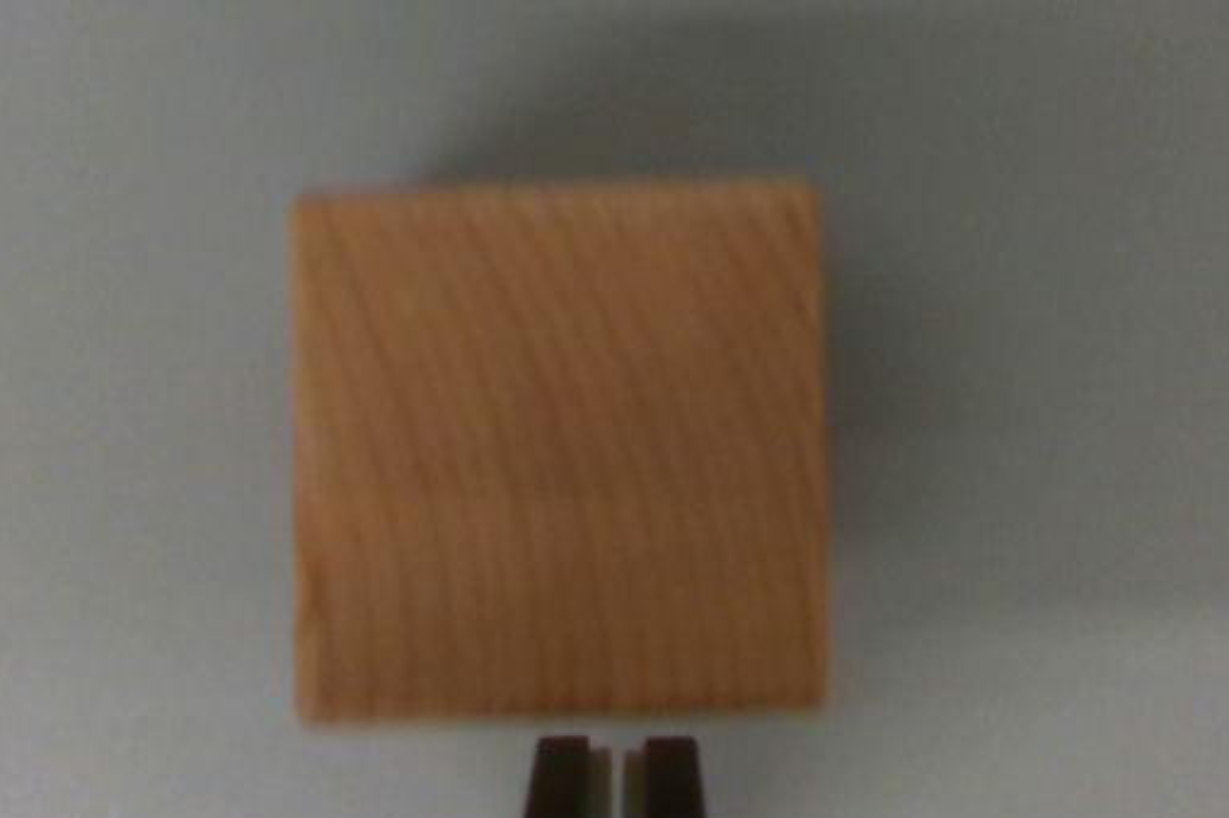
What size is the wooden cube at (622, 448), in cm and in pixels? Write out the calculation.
Actual size ≈ 4.2 cm
Edge pixels: (297, 455), (824, 444)
Size in pixels = sqrt((824 - 297)^2 + (455 - 444)^2) = 527 px
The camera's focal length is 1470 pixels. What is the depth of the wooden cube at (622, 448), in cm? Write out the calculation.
Depth = focal length * actual size / size in pixels = 1470 * 4.2 / 527 = 11.7 cm
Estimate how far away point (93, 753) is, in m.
0.16
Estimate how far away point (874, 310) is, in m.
0.16
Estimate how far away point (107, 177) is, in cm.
16.2
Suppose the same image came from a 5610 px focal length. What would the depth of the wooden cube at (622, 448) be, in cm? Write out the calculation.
Depth = focal length * actual size / size in pixels = 5610 * 4.2 / 527 = 44.7 cm
